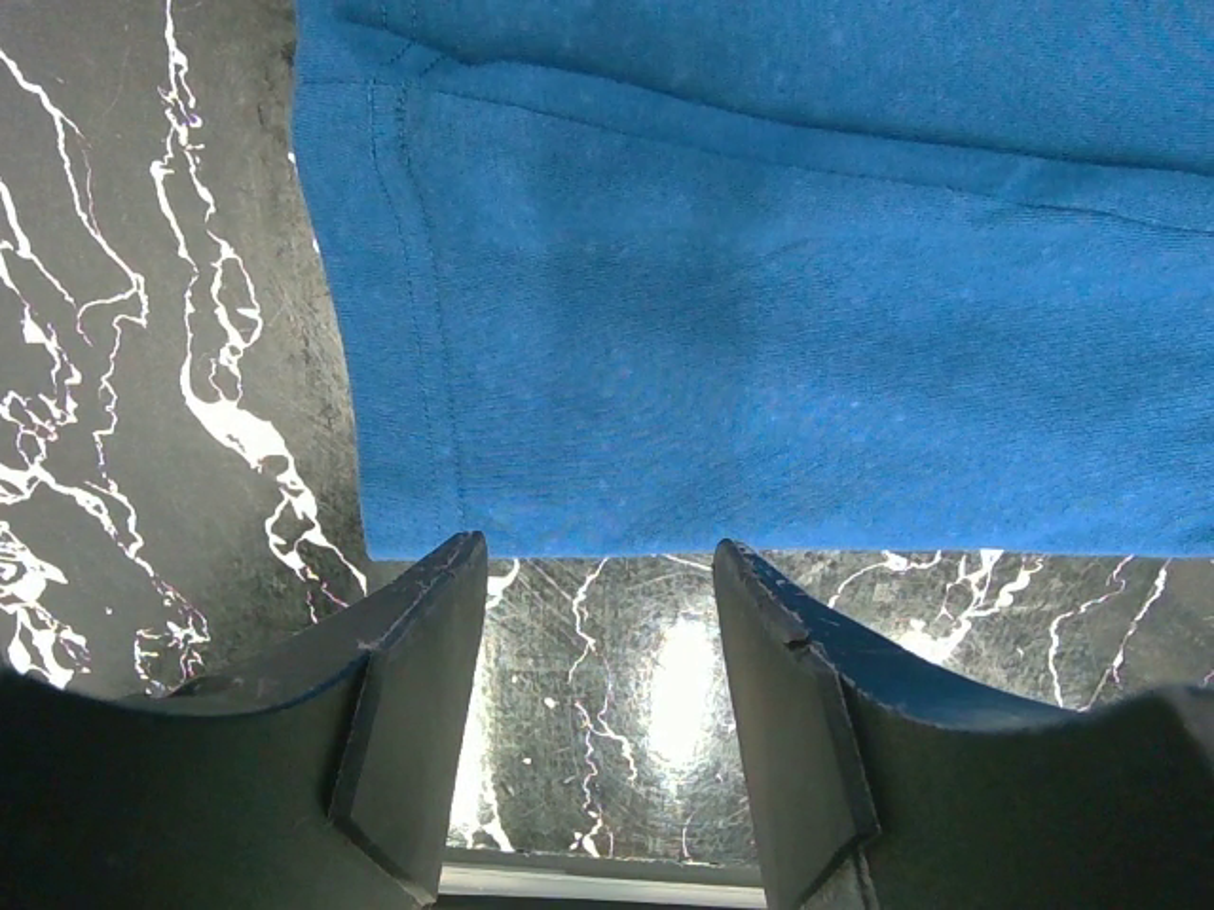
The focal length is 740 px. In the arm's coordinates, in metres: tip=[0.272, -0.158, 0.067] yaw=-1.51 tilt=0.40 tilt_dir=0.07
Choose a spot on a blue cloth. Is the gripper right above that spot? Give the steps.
Blue cloth: pixel (769, 273)
Where the gripper would land: (603, 454)
Gap right in the image ≈ 0.039 m
Gap up in the image ≈ 0.046 m
Image right, in the arm's axes = (cos(yaw), sin(yaw)) = (cos(-1.51), sin(-1.51)) = (0.061, -0.998)
Image up, in the arm's axes = (-sin(yaw), cos(yaw)) = (0.998, 0.061)
Move = gap right * image right + gap up * image up = 0.039 * (0.061, -0.998) + 0.046 * (0.998, 0.061) = (0.048, -0.036) m
New position = tip + move = (0.272, -0.158) + (0.048, -0.036) = (0.320, -0.194) m
Length of the move = sqrt(0.048^2 + (-0.036)^2) = 0.060 m
Lined up (within 0.02 m)? 0.060 >= 0.02, so no
